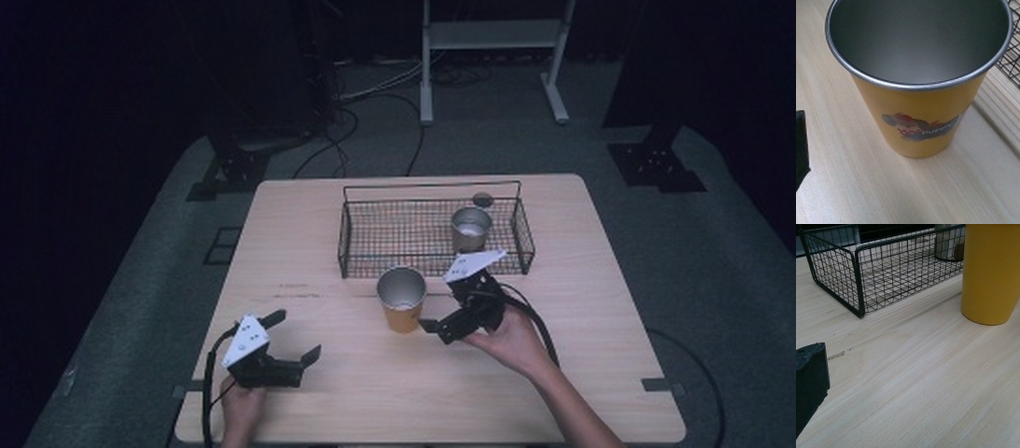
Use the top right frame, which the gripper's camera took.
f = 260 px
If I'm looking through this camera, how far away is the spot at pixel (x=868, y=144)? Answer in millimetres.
210
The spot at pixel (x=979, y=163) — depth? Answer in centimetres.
20.0
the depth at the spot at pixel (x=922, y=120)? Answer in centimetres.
13.3
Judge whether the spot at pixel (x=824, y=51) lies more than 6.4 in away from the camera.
Yep.
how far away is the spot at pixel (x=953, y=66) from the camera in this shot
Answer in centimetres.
17.3
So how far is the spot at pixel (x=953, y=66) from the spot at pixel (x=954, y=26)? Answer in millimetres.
27
